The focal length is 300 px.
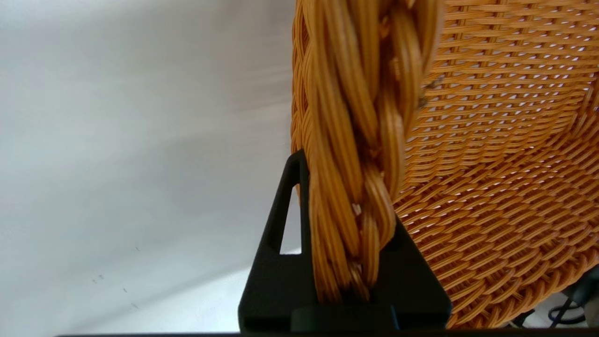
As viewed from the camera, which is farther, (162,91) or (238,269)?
(238,269)

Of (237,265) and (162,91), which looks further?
(237,265)

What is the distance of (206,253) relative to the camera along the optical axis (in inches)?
8.39

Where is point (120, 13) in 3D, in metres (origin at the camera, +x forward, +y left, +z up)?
(0.133, 0.082, 0.071)

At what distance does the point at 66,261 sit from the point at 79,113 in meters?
0.090

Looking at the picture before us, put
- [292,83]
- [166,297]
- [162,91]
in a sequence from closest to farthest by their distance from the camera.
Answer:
[162,91] < [292,83] < [166,297]

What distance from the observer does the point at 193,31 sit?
0.487 feet

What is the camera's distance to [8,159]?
0.458 feet

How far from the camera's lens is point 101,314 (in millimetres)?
198

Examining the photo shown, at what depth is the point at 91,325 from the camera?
7.82 inches

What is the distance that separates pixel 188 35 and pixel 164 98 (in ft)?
0.110

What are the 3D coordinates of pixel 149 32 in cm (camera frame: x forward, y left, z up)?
(14.1, 7.3, 6.6)

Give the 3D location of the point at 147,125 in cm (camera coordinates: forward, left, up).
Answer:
(15.9, 8.3, 2.5)

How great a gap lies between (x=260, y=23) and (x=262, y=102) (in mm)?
43

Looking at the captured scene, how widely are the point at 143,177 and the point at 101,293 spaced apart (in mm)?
87

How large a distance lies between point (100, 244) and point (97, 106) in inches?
3.29

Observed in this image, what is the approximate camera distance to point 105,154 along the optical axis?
156 mm

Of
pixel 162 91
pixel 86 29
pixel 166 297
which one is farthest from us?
pixel 166 297

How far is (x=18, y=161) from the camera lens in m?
0.142

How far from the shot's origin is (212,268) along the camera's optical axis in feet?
0.728

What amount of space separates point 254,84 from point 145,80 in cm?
5.6

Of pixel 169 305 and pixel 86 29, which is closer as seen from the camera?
pixel 86 29

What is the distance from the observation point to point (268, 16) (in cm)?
16.0
